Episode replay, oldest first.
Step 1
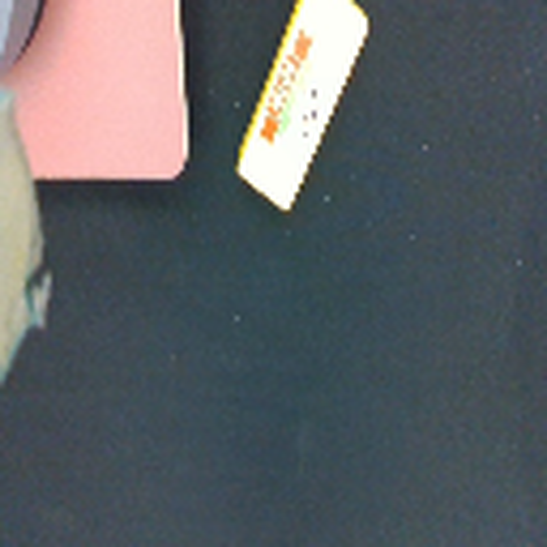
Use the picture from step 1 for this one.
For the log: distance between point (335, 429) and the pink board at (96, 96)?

0.213 m

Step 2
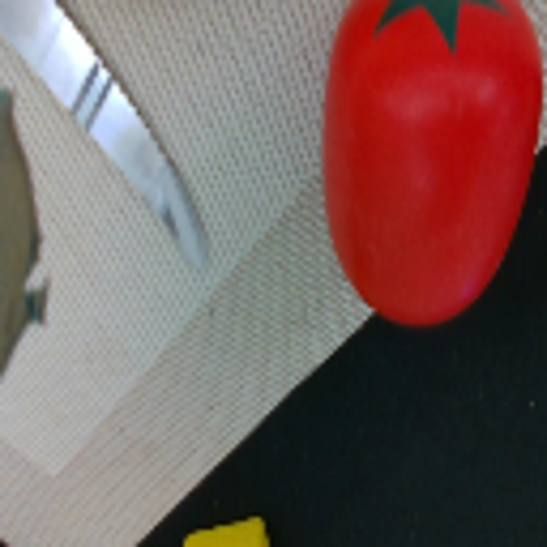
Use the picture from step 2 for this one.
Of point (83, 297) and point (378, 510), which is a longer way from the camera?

point (378, 510)

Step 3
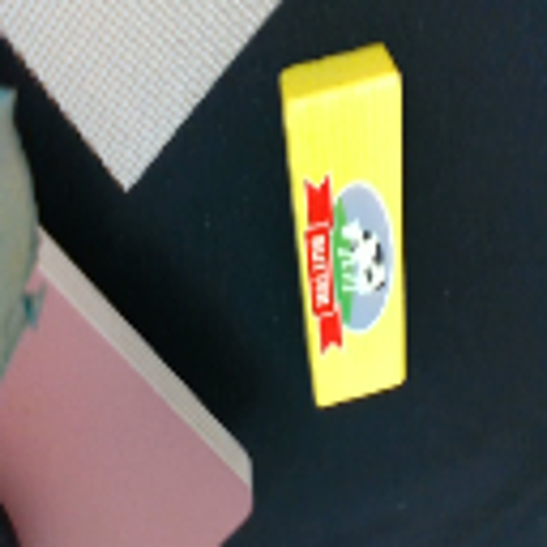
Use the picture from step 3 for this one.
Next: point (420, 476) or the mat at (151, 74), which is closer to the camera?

the mat at (151, 74)

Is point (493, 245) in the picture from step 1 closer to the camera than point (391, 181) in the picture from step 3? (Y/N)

N

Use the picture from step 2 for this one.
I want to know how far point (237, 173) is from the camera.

0.145 m

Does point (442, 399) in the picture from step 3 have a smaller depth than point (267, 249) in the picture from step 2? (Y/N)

N

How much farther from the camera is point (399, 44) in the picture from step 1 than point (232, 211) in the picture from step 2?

0.128 m

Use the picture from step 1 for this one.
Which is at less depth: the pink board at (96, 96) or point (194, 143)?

the pink board at (96, 96)

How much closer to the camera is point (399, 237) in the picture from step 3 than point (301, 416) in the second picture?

0.026 m

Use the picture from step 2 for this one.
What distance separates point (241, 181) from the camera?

0.146 m

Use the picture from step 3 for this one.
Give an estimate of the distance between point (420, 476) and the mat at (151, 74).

0.153 m

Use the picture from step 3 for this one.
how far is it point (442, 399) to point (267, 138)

0.101 m

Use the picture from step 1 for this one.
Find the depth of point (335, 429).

0.348 m

